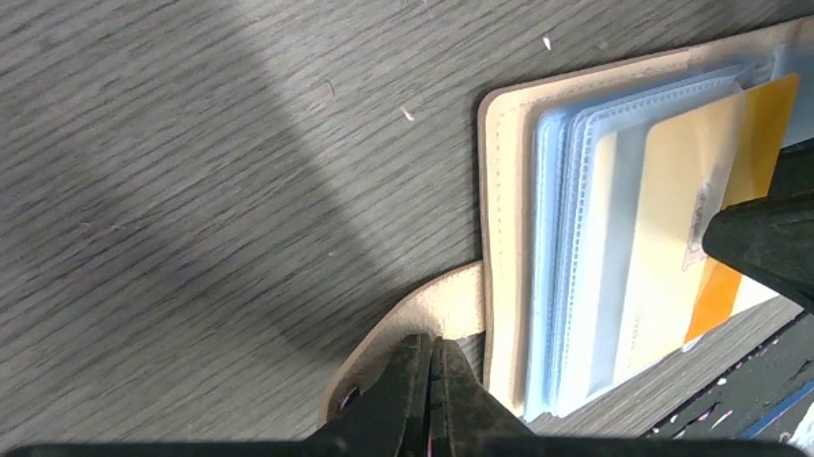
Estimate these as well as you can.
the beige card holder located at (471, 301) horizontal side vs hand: right
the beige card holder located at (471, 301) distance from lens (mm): 151
